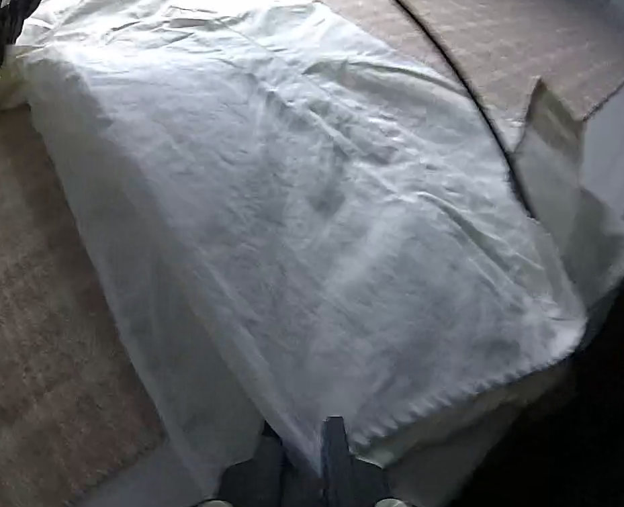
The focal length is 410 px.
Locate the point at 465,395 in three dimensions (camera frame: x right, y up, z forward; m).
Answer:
(0.053, -0.047, 0.129)

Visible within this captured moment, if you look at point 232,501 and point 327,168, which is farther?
point 327,168

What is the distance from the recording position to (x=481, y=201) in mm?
181

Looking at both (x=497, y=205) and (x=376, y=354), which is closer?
(x=376, y=354)

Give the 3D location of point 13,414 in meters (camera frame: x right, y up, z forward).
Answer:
(-0.110, -0.054, 0.114)

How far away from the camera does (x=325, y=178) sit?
6.91 inches

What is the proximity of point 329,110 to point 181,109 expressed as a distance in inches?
2.89

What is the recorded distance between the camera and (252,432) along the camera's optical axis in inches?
4.67

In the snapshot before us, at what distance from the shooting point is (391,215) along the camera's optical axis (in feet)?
0.55

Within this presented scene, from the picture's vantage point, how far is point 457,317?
0.14 meters

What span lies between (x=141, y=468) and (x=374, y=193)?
13.9cm

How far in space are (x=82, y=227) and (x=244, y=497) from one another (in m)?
0.14

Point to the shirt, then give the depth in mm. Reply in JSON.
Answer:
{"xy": [285, 189], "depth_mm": 168}

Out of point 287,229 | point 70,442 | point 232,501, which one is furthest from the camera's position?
point 287,229

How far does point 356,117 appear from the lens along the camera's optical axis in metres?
0.20

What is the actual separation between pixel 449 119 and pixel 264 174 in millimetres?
118

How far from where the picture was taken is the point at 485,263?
157mm

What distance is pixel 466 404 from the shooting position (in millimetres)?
130
